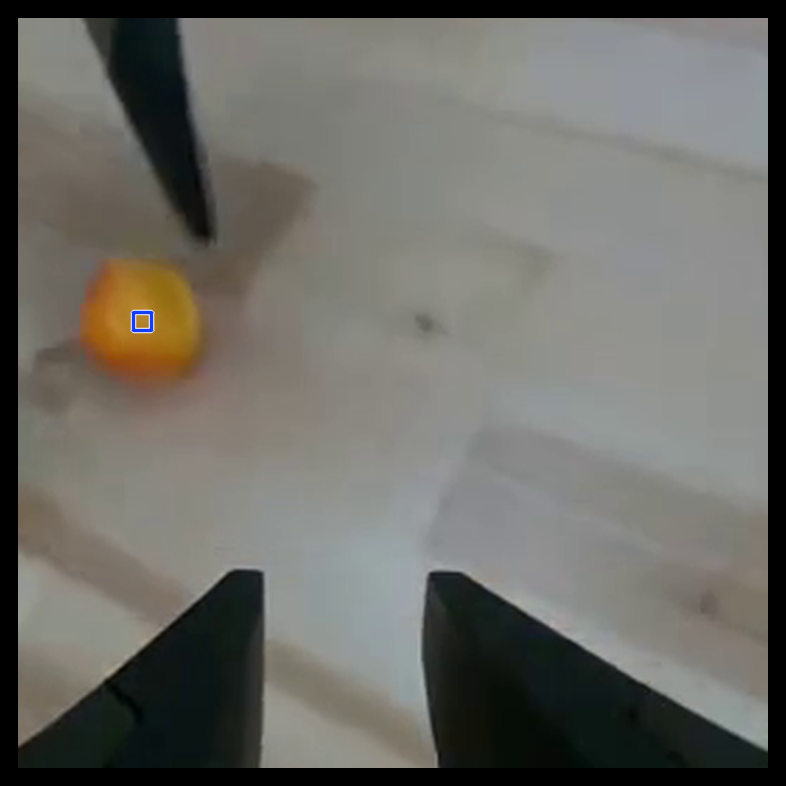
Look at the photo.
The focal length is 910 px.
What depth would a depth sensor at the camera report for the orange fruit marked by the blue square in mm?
221 mm
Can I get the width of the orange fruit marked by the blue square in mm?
30 mm
